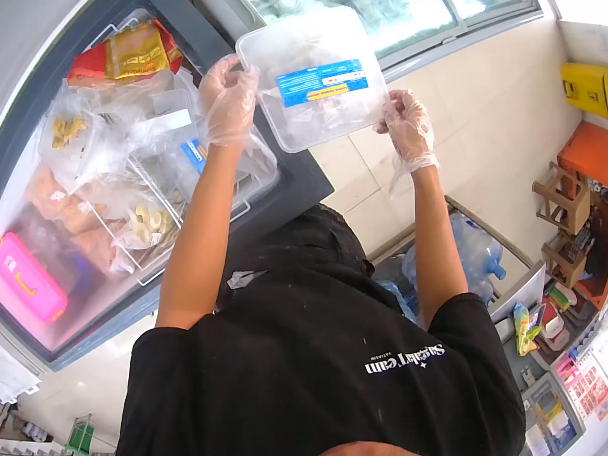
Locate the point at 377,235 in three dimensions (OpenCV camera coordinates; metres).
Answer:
(0.455, 0.048, 1.688)

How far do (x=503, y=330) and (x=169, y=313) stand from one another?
1.205 metres

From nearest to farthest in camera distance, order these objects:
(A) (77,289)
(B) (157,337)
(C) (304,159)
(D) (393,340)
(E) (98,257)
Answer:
(D) (393,340)
(B) (157,337)
(C) (304,159)
(E) (98,257)
(A) (77,289)

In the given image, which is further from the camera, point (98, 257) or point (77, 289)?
point (77, 289)

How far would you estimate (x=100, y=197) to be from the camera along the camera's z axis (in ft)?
1.891

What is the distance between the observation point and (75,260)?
0.912 metres

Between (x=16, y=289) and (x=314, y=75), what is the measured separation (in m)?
1.402

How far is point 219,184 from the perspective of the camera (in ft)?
1.049

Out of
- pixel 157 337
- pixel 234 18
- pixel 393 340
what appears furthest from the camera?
pixel 234 18

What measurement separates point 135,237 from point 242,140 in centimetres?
52.9

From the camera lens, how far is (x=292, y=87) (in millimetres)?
369

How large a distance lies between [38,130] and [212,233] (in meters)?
0.617

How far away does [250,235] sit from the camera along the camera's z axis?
56.6 centimetres

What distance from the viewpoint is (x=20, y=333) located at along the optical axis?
685 millimetres

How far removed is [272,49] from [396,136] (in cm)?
22.1

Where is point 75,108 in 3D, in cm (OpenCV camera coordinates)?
(-46.6, -26.0, 39.5)

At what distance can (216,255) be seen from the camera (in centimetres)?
34.9

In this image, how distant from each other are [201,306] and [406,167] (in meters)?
0.343

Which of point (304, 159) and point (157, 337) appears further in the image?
point (304, 159)

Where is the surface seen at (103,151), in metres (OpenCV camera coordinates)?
(-0.431, -0.174, 0.477)

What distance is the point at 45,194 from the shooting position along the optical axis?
2.137ft

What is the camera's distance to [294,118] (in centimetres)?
39.4

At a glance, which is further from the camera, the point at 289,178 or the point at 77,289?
the point at 77,289
